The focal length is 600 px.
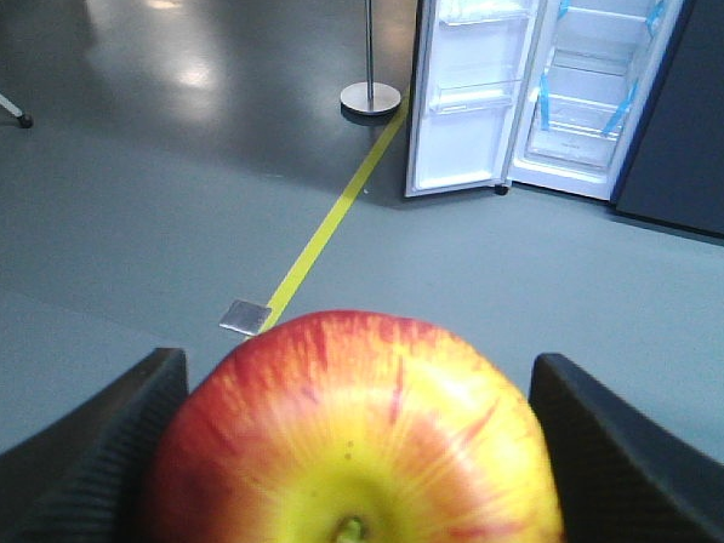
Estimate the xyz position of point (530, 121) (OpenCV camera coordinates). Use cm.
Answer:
(56.9, -50.7, 200.7)

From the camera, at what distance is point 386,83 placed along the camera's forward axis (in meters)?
2.778

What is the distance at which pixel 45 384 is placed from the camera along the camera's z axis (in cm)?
154.0

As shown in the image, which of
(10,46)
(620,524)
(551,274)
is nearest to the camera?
(620,524)

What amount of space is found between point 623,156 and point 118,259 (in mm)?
1666

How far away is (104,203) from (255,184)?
0.518m

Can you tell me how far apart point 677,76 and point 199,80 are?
6.555 feet

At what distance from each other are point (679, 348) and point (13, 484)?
1824 mm

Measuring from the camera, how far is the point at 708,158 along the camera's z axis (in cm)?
181.2

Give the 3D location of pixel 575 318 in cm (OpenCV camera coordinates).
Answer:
(60.8, 13.3, 171.9)

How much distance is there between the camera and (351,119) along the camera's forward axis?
99.21 inches

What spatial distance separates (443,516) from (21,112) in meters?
2.808

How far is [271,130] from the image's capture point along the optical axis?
96.26 inches

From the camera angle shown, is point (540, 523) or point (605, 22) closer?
point (540, 523)

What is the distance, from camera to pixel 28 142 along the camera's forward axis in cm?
235.2

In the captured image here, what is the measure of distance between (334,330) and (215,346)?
1593 millimetres

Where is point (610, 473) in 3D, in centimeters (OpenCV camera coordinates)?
(3.4, 2.7, 8.3)

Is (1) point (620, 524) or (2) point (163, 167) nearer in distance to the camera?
(1) point (620, 524)

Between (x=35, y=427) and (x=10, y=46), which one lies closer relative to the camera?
(x=35, y=427)

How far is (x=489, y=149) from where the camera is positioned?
6.554 ft

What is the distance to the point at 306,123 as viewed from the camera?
2.495m

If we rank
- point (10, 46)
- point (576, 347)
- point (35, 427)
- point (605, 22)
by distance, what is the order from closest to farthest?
point (35, 427) → point (576, 347) → point (605, 22) → point (10, 46)

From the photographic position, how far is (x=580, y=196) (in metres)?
2.134
